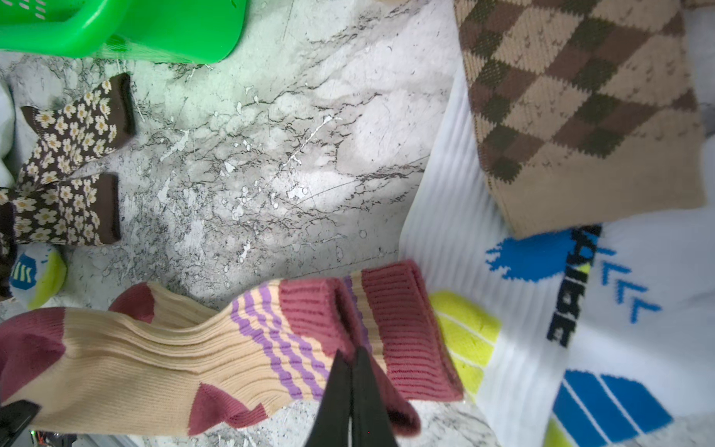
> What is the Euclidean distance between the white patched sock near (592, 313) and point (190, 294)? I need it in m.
Approx. 0.299 meters
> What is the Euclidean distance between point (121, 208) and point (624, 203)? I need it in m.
Approx. 0.420 meters
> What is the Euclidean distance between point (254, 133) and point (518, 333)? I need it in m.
Approx. 0.218 meters
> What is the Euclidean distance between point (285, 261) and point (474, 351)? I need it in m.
Approx. 0.140 meters
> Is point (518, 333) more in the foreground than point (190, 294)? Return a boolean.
True
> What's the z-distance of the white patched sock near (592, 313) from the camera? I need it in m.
Approx. 0.126 meters
